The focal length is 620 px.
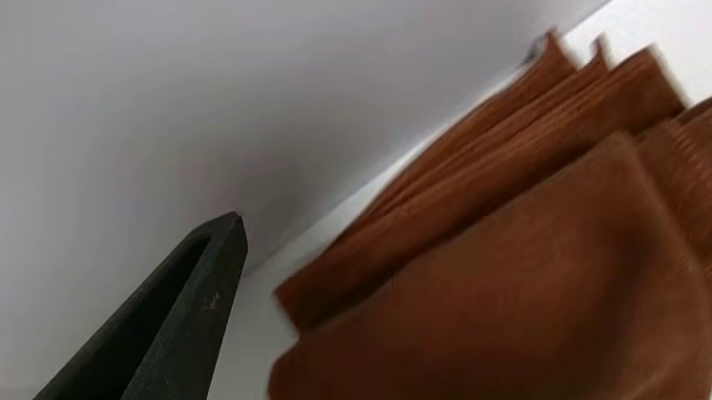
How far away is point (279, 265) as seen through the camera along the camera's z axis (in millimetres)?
261

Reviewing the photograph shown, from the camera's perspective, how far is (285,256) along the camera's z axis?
261mm

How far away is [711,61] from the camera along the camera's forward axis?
0.23 meters

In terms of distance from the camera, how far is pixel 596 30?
248 mm

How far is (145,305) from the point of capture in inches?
3.98

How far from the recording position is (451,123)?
247 millimetres

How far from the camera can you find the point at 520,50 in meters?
0.24

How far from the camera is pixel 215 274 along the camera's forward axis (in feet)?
0.37

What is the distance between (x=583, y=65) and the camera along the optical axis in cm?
23.8
